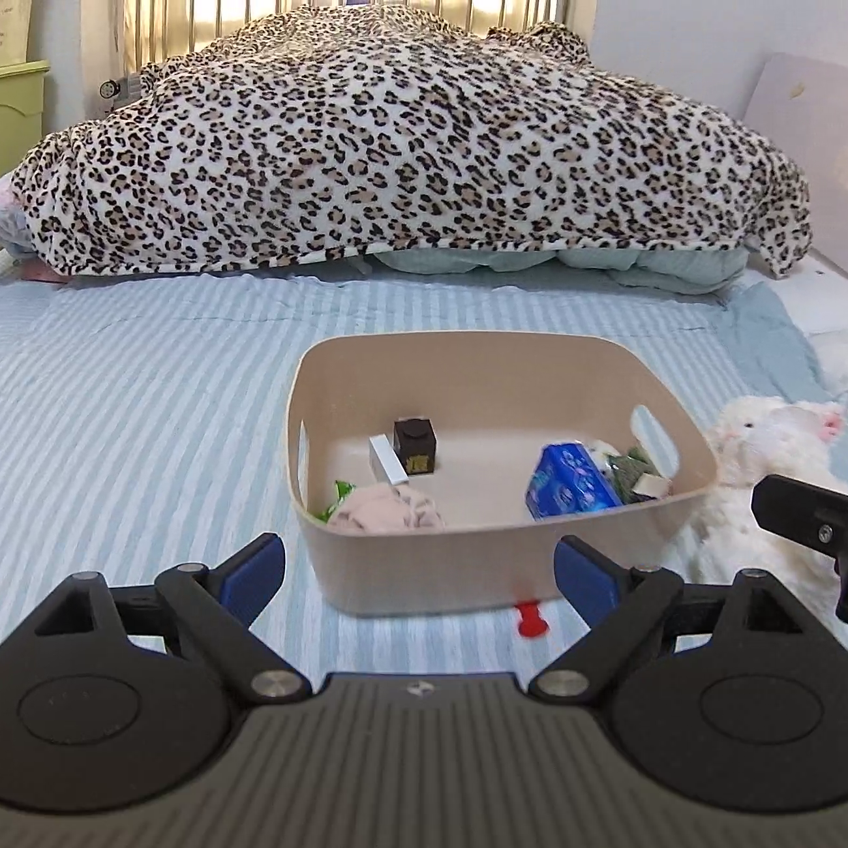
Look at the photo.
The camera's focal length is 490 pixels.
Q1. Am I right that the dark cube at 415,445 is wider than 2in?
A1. No.

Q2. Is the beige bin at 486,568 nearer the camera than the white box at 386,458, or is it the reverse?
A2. the beige bin

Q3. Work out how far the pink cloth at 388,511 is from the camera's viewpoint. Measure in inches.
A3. It's roughly 12.6in from the lens.

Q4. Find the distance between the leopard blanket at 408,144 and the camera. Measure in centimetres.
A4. Close to 57.7cm.

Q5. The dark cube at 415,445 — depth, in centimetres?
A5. Close to 41.2cm.

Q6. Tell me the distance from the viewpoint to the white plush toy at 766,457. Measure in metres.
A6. About 0.329m.

